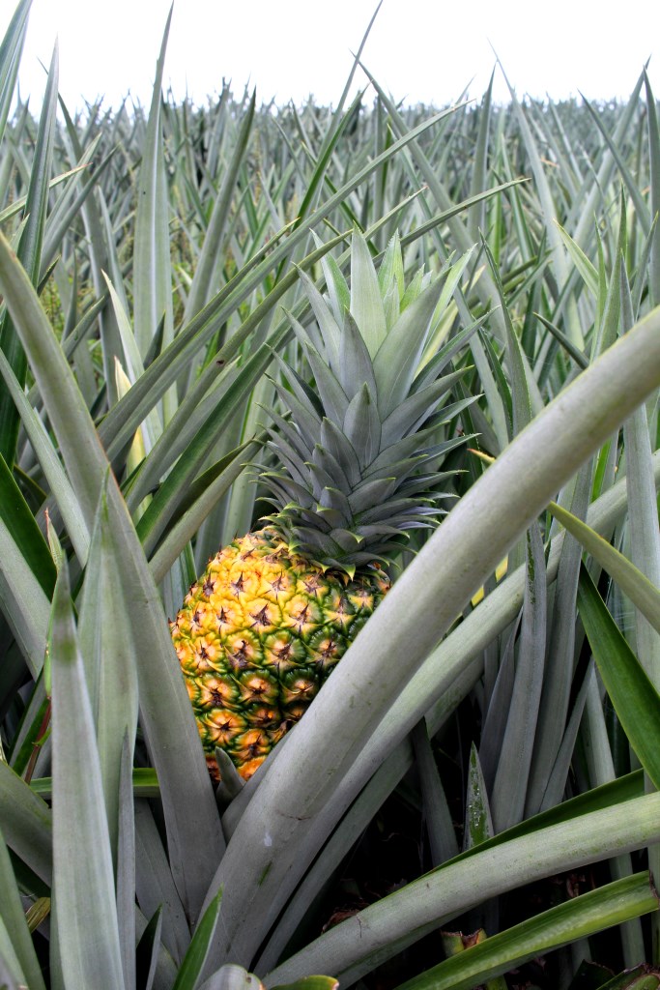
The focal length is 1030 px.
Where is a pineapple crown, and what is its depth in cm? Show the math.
Pixel: (361, 416)
Edges: (337, 567), (397, 235)
Apparent span = √((397 − 337)² + (567 − 235)²) = 337 px
True span ≈ 19.3 cm
Distance from the camera = focal length × true span / apparent span = 1030 × 19.3 / 337 = 59.0 cm
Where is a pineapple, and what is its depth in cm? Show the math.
Pixel: (322, 509)
Edges: (215, 775), (397, 237)
Apparent span = √((397 − 215)² + (775 − 237)²) = 568 px
True span ≈ 32.7 cm
Distance from the camera = focal length × true span / apparent span = 1030 × 32.7 / 568 = 59.3 cm
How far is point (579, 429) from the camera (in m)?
0.35
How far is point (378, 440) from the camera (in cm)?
58.6
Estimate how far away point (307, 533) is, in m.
0.60
